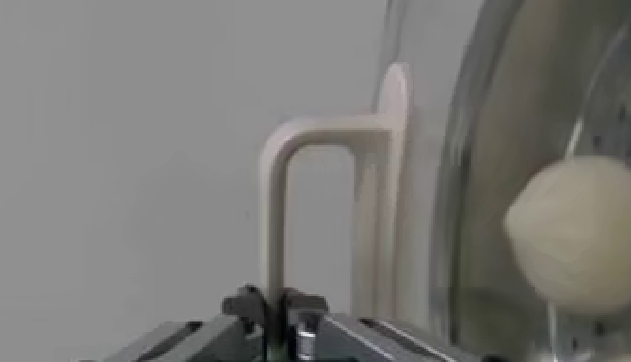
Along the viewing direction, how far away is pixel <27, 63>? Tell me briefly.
About 0.505 meters from the camera.
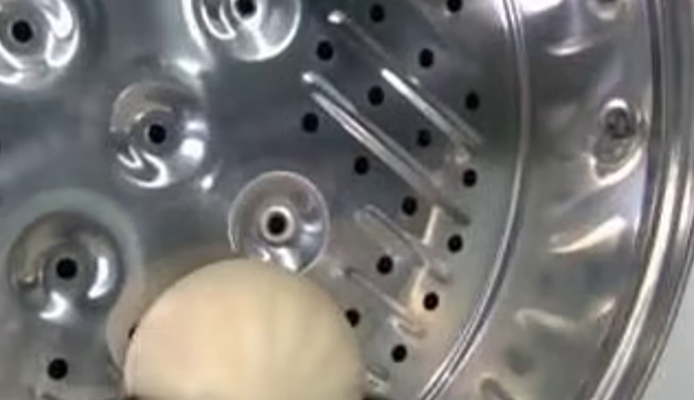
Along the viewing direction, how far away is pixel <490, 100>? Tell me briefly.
About 0.277 meters from the camera.
